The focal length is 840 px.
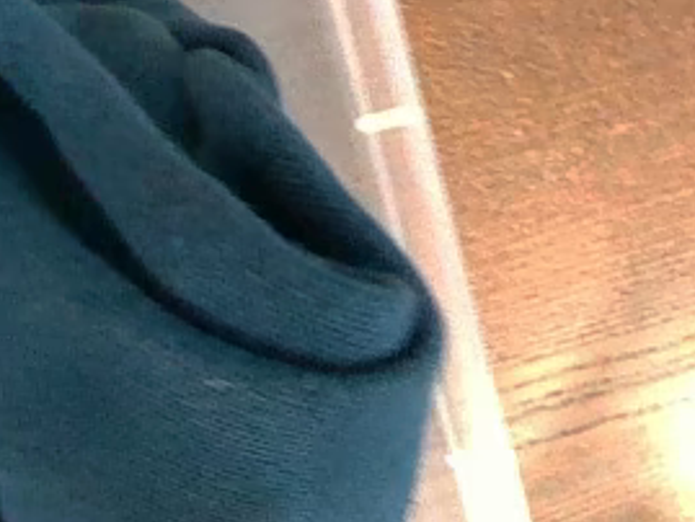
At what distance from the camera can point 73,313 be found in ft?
0.438

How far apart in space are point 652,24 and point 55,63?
8.13 inches

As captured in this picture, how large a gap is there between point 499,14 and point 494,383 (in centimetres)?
11.4

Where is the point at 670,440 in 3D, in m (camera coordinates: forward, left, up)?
(0.280, -0.110, -0.061)

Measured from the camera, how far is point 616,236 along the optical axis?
27.3cm

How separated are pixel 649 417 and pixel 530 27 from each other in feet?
0.436

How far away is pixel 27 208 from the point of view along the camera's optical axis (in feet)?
0.445

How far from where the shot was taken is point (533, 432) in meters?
0.270

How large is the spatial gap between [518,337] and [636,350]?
43 mm

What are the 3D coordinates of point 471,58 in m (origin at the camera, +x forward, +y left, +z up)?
(0.261, -0.038, 0.061)

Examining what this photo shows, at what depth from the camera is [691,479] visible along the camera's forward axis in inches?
11.13

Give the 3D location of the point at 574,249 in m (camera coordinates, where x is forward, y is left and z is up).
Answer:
(0.270, -0.073, 0.003)

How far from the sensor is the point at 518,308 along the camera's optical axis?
0.267m

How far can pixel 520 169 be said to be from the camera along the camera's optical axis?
26.6 cm

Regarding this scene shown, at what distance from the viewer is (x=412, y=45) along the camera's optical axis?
25.7 centimetres

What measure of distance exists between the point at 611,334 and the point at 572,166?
2.21 inches

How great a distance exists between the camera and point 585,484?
27.5 cm

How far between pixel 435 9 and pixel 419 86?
2.3cm
